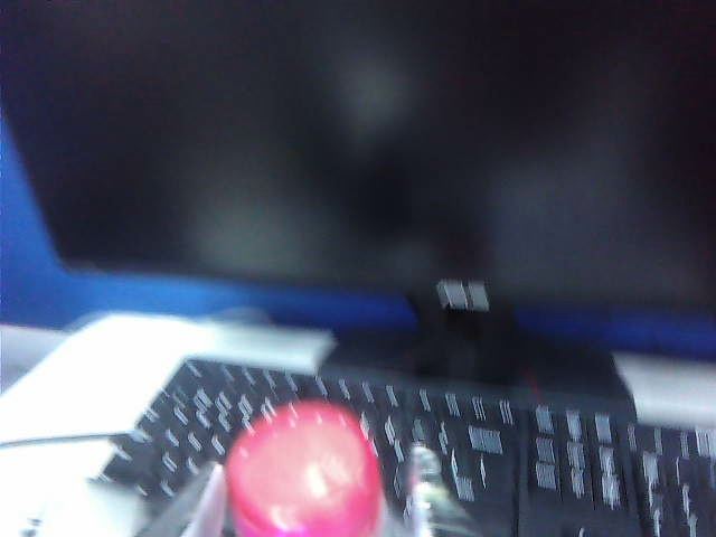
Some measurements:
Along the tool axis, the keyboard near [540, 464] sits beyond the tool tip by 6.3 in.
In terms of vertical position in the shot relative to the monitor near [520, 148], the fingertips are further down.
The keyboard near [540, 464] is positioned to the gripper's right.
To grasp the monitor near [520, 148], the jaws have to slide right.
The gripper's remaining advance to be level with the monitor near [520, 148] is 8.0 in.
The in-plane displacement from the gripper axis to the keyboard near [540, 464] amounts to 4.8 in to the right and 8.2 in down.
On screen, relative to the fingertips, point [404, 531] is lower.
